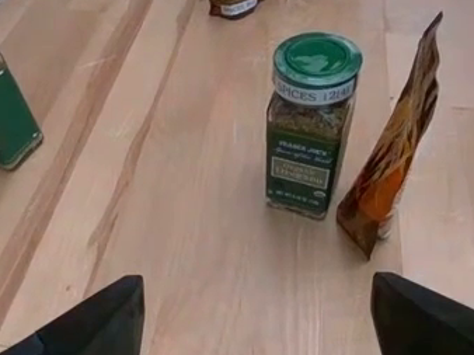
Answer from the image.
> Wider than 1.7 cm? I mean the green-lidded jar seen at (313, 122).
Yep
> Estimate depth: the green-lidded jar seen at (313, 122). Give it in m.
I'd say 0.234 m.
